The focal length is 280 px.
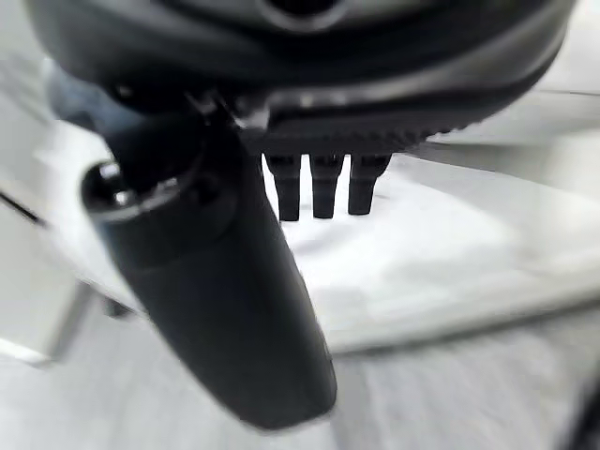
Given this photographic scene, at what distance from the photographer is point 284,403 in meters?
0.11

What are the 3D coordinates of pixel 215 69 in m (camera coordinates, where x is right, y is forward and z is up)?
(-0.016, 0.054, 0.031)

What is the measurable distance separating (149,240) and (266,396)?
0.07 m

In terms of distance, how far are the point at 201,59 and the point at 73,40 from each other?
0.073ft

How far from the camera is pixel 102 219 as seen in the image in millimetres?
63

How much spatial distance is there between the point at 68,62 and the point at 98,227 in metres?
0.03

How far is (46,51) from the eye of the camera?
5.5cm

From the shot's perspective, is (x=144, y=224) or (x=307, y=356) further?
(x=307, y=356)

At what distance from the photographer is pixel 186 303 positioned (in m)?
0.08

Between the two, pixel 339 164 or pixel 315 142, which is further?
pixel 339 164

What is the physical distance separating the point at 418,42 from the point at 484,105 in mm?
23

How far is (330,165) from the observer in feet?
0.46

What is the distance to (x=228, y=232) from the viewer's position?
0.07 metres

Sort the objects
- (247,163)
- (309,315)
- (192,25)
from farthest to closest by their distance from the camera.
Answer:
(309,315) → (247,163) → (192,25)

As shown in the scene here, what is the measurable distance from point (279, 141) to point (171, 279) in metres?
0.04

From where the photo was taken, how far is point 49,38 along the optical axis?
0.166 feet

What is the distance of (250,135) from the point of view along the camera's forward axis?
0.07 meters

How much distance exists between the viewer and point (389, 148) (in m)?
0.07

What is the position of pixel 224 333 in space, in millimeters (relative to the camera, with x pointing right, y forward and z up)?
(-23, 87, -30)

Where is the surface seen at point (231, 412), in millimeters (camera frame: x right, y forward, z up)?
(-27, 112, -70)

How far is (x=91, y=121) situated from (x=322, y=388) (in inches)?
4.54

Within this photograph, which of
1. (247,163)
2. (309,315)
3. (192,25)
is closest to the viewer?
(192,25)

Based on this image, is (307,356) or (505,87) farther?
(307,356)
